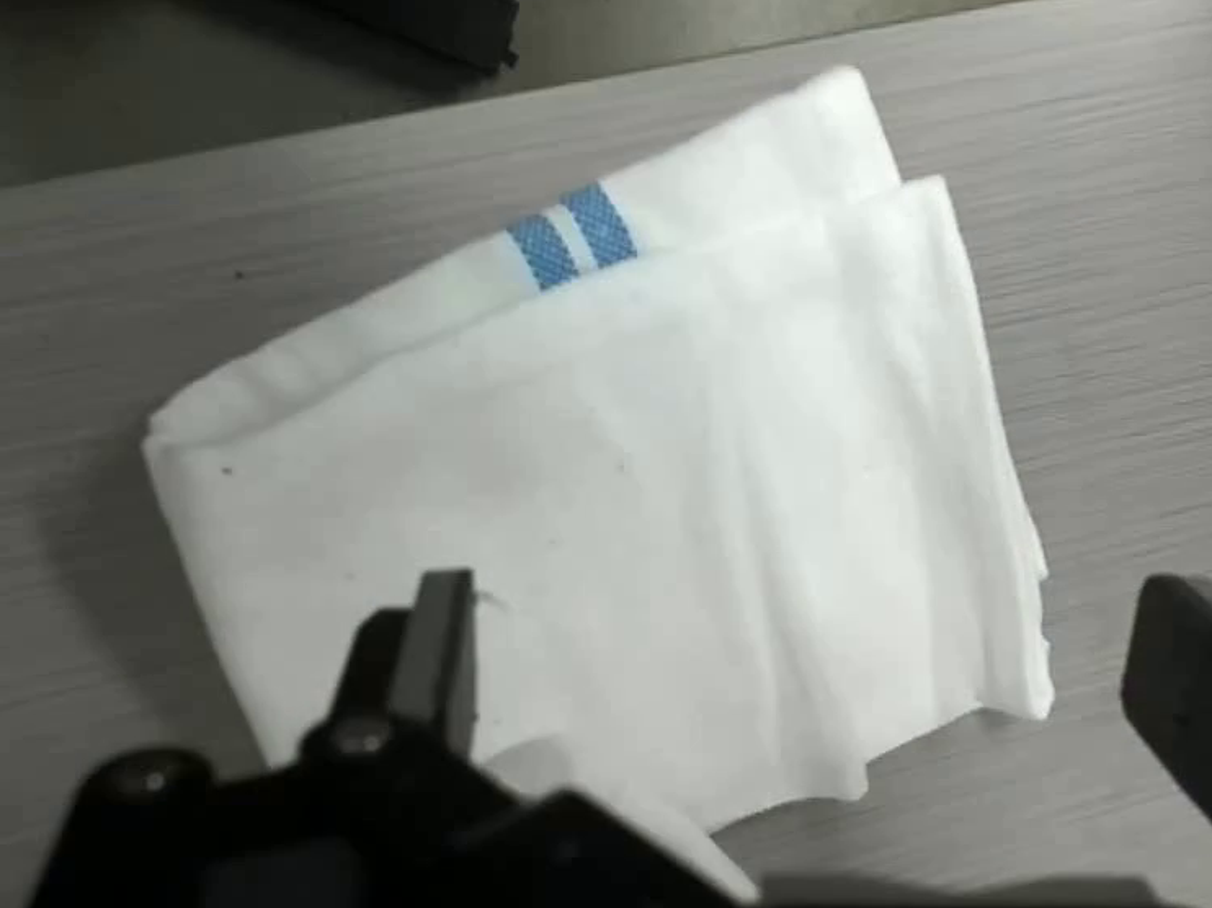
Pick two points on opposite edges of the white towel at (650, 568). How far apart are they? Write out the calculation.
Actual size: about 15.5 cm
Edge pixels: (493, 239), (765, 807)
Apparent size = sqrt((765 - 493)^2 + (807 - 239)^2) = 630 px
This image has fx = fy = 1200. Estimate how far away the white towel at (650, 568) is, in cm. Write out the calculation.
Distance from the camera = focal length * actual size / apparent size = 1200 * 15.5 / 630 = 29.5 cm
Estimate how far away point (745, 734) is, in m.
0.30
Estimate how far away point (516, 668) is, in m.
0.28
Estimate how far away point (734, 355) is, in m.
0.28
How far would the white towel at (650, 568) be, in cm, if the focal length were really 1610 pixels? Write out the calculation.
Distance from the camera = focal length * actual size / apparent size = 1610 * 15.5 / 630 = 39.6 cm
